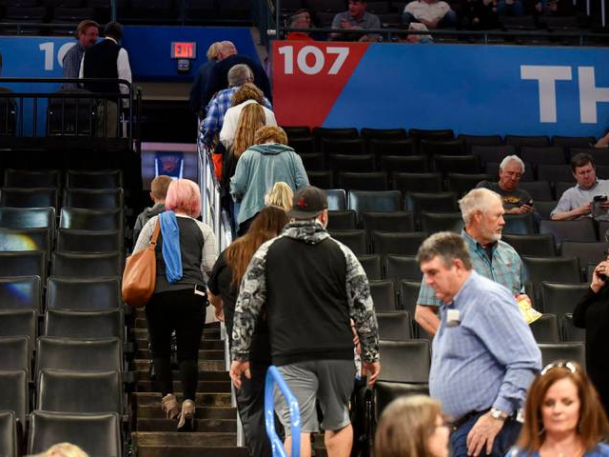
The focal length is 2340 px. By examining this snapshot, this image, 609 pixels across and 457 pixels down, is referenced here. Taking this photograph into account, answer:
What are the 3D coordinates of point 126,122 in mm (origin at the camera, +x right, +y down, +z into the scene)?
(-1825, -1085, 23886)

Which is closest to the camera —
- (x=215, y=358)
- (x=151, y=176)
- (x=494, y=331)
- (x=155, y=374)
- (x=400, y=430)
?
(x=400, y=430)

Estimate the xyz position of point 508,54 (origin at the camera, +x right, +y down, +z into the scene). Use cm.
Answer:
(203, -173, 2324)

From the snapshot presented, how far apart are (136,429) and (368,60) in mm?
9784

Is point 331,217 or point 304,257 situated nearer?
point 304,257

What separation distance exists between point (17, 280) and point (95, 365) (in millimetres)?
1966

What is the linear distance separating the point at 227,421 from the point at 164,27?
46.9 feet

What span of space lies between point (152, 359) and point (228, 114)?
2.69m

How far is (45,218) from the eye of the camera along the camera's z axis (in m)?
18.3

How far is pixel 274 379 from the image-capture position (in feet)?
30.3

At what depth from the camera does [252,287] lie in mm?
9562

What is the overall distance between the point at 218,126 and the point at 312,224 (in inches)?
289

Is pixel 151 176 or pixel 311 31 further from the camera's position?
pixel 151 176

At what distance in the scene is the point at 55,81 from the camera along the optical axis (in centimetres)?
2107

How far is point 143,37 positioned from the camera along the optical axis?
27.4 meters

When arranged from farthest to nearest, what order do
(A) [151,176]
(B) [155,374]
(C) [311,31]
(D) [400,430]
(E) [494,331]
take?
(A) [151,176]
(C) [311,31]
(B) [155,374]
(E) [494,331]
(D) [400,430]

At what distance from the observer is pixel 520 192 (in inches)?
662

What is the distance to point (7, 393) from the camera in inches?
502

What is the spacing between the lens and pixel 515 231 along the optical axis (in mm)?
17223

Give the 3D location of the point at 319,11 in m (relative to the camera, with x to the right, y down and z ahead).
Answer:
(0.18, -2.64, 28.50)

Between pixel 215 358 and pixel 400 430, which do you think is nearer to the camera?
pixel 400 430

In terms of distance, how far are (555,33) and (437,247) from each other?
1460 cm

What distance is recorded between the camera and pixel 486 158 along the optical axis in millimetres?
21160
